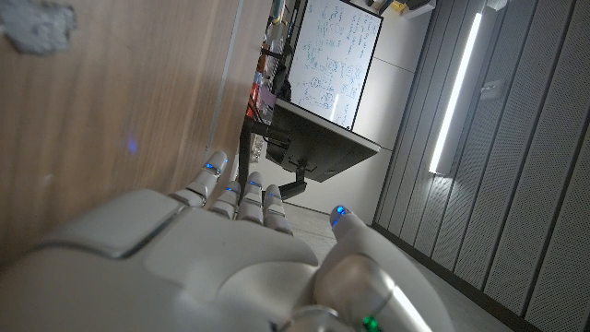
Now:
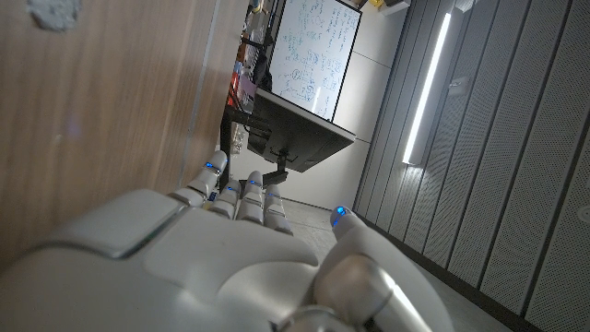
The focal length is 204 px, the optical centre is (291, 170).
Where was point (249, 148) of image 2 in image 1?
[267, 157]
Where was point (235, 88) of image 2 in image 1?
[255, 99]
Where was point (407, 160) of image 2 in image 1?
[433, 170]
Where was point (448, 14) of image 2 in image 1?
[479, 14]
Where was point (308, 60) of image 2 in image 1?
[327, 68]
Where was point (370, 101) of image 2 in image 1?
[392, 108]
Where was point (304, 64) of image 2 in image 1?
[323, 71]
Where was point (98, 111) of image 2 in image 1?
[100, 139]
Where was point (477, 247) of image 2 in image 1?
[521, 269]
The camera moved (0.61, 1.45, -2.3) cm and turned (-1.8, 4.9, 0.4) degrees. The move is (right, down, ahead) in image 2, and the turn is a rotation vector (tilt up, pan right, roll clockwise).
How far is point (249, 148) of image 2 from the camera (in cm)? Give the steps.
In image 1: (267, 157)
Lens distortion: small
Without the rotation = (267, 157) rotated by (1.8, -4.9, -0.4) degrees = (249, 151)
Parallax in y = 151 - 148 = 3 px, too small to triangulate
Estimated depth: about 119.7 cm
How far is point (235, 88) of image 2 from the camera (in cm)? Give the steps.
In image 1: (255, 99)
Lens distortion: small, but non-square pixels can throw off triangulation
Estimated depth: about 83.0 cm
